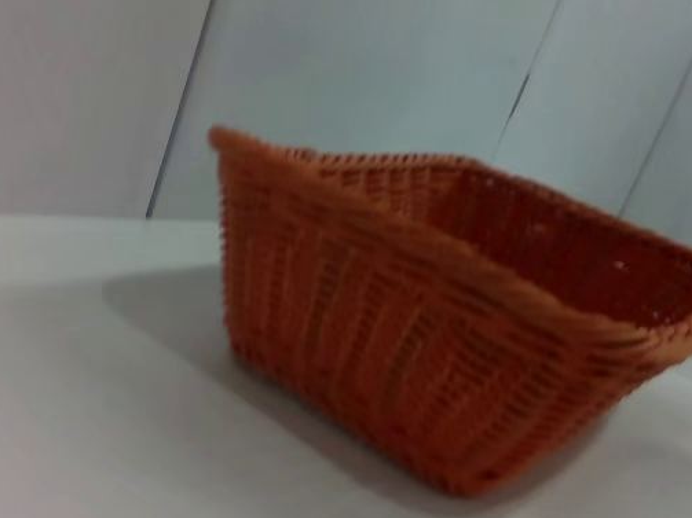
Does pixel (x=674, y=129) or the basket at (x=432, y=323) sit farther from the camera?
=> pixel (x=674, y=129)
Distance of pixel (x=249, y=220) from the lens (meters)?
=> 0.389
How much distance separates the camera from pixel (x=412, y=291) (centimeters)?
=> 34.2
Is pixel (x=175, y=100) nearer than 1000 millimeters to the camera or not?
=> yes
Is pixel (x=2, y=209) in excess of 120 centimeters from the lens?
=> no
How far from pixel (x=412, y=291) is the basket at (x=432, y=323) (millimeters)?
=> 15
